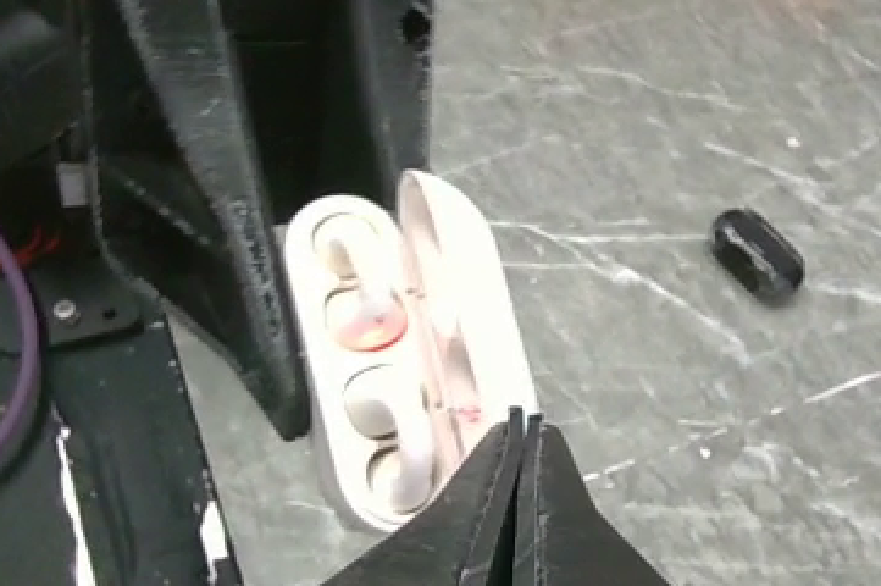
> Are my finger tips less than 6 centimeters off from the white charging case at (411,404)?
Yes
